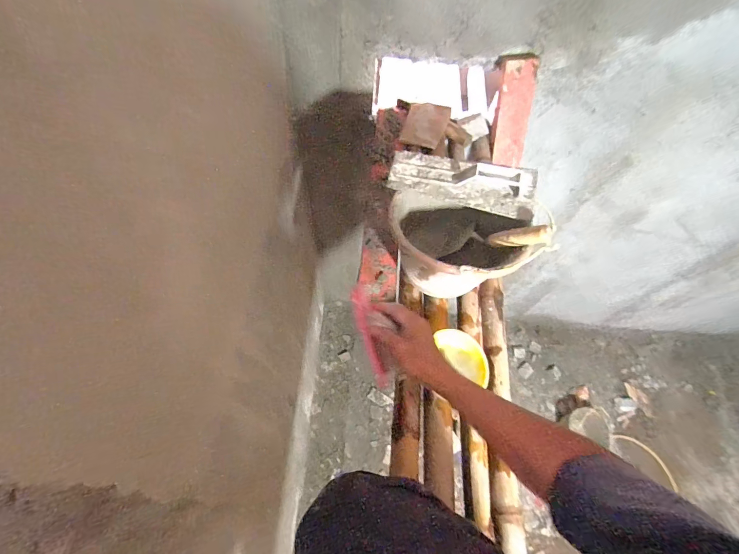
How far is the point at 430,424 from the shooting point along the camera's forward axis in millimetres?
707

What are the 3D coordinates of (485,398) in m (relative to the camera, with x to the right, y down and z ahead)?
(0.140, 0.147, 0.438)

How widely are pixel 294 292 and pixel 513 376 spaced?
1.47 m

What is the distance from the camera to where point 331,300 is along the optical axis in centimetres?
213.8

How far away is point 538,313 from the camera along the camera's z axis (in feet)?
6.87

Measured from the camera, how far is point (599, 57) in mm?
828

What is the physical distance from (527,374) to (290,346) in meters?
1.47

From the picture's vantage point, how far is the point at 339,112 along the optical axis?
1.05 metres

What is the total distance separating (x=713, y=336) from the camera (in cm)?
177.2

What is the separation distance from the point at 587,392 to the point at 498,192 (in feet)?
5.92

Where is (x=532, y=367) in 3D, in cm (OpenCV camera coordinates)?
(94.6, 52.6, 210.9)

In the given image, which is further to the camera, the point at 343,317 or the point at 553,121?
the point at 343,317

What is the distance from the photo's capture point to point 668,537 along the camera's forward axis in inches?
11.47

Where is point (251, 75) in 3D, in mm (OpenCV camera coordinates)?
(-303, -516, 931)

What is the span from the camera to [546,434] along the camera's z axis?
0.39 m

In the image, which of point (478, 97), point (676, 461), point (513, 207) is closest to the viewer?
point (513, 207)

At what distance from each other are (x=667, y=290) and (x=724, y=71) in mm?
1213

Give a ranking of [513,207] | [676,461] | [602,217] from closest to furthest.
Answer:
[513,207]
[602,217]
[676,461]

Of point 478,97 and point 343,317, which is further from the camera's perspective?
point 343,317

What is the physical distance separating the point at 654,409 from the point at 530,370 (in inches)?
26.42

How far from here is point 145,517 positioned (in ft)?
1.60

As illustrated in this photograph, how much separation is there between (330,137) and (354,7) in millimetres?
347
